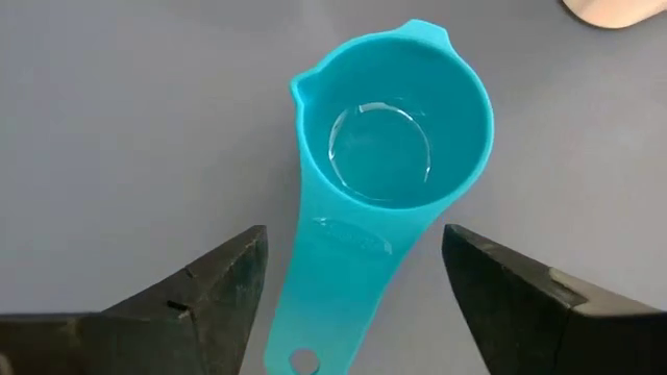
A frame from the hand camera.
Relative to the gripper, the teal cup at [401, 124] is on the right.
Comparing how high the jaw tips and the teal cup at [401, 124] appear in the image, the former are lower.
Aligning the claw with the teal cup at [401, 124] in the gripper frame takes 2.2 cm right and 3.0 cm up.
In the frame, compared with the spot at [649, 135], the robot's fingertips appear lower.
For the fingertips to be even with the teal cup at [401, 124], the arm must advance 5.4 cm.
